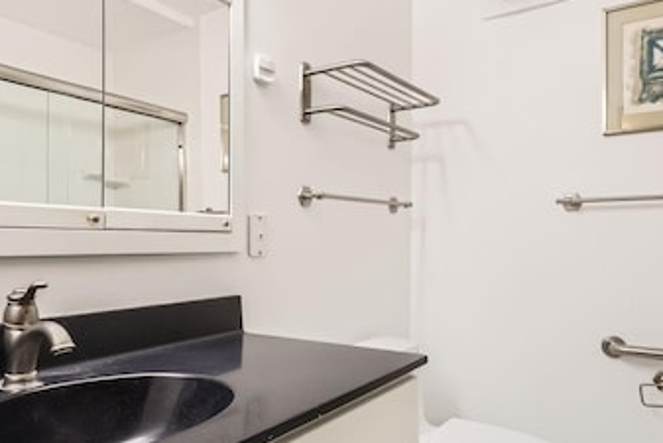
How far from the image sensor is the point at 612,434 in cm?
180

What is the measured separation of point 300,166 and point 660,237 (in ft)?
3.80

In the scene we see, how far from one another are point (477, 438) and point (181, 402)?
1.04 m

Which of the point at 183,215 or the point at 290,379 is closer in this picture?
the point at 290,379

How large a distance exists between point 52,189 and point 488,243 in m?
1.53

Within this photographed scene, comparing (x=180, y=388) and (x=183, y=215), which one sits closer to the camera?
(x=180, y=388)

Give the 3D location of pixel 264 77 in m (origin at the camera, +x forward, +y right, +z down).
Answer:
(1.50, -0.18, -0.38)

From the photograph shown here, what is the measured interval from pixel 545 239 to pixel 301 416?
57.9 inches

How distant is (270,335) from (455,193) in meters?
1.03

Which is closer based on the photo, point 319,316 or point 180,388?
point 180,388

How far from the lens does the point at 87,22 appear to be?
3.58 feet

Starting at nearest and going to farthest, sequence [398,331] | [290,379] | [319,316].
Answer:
[290,379], [319,316], [398,331]

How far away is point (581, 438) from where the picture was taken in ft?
6.05

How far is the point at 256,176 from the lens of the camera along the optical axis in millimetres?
1479

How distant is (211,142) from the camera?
4.39ft

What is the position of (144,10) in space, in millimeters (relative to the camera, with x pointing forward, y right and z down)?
(1206, -398, -443)

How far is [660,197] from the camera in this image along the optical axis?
5.77 feet

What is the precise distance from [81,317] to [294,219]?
70cm

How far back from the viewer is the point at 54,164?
1010 mm

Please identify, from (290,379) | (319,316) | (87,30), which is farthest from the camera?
(319,316)

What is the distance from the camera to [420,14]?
227cm

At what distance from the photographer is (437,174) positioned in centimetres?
220

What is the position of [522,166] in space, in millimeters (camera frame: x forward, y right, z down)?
(2020, 682, -191)
